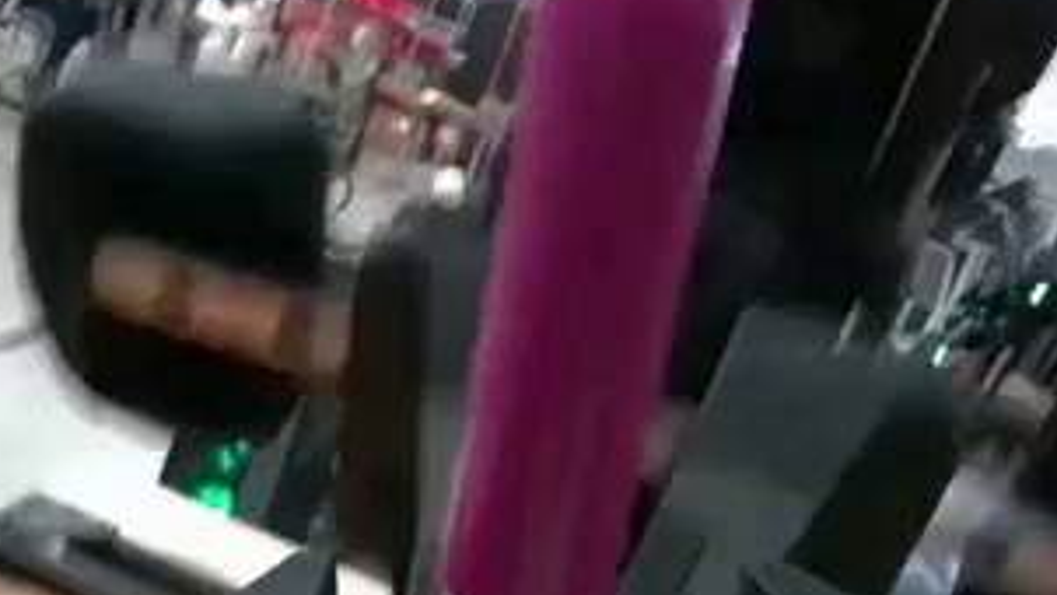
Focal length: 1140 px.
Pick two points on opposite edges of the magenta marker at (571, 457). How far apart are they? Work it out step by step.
Actual size ≈ 1.1 cm
Edge pixels: (472, 435), (639, 473)
Size in pixels = √((639 - 472)² + (473 - 435)²) = 171 px
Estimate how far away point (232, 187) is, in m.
0.17
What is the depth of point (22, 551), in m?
0.66
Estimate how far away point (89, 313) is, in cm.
17.7
